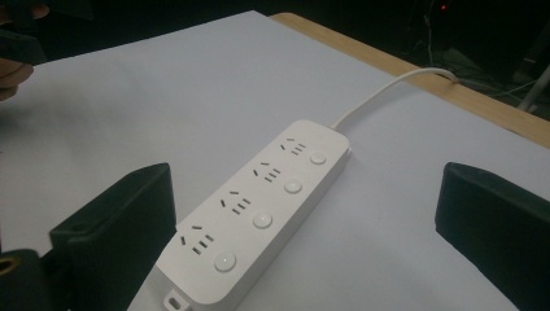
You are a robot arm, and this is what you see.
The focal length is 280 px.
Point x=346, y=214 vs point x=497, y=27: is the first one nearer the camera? Yes.
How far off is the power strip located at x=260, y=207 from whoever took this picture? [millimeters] 230
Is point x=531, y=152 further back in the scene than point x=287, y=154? Yes.
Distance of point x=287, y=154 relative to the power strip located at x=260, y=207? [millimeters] 66
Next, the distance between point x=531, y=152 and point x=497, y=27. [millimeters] 1606
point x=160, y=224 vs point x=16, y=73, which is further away point x=16, y=73
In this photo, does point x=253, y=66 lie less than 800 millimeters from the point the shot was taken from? Yes.
